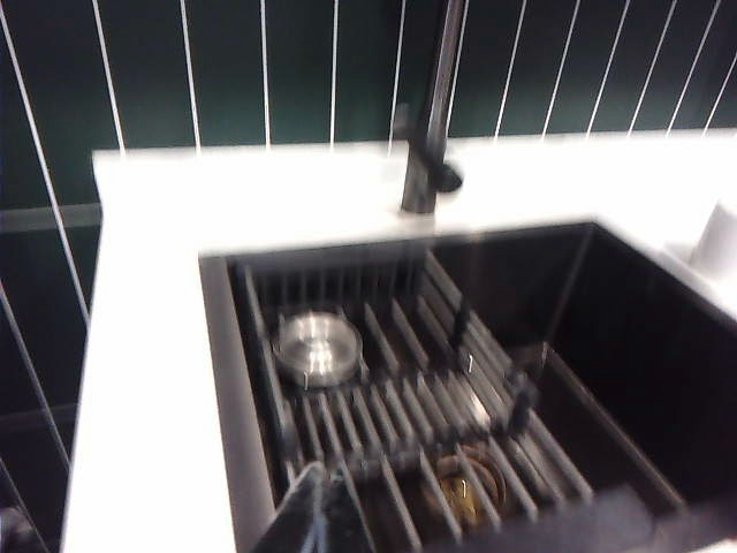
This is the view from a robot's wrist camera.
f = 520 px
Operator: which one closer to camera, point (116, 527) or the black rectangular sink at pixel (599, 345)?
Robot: Should be point (116, 527).
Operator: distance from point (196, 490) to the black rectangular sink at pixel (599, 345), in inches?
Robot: About 20.7in, straight-line.
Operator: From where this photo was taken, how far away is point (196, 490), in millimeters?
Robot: Estimated at 307mm.
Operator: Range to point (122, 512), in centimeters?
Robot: It's 29.2cm away.
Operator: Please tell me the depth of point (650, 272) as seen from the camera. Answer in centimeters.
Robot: That's 58.3cm.
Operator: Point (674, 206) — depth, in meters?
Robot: Roughly 0.721m.
